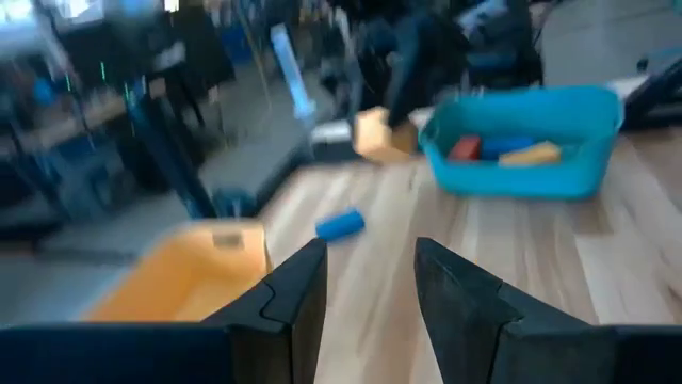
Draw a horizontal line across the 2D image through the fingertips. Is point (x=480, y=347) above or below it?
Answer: Point (x=480, y=347) appears below the fingertips in the 2D image.
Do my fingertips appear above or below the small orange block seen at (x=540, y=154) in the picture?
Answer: In the picture, the fingertips are below the small orange block seen at (x=540, y=154).
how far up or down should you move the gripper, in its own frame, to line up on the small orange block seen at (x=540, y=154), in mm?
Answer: It's 37 millimetres down in the gripper's frame.
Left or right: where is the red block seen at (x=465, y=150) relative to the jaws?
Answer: My answer: right.
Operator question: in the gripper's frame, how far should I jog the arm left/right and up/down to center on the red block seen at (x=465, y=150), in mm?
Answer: It's 152 millimetres right and 47 millimetres down in the gripper's frame.
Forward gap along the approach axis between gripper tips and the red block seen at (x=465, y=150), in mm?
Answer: Something like 358 millimetres.
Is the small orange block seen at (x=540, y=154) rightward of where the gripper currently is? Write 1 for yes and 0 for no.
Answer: 1
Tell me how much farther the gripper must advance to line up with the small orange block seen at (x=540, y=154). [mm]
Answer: 300 millimetres or so.
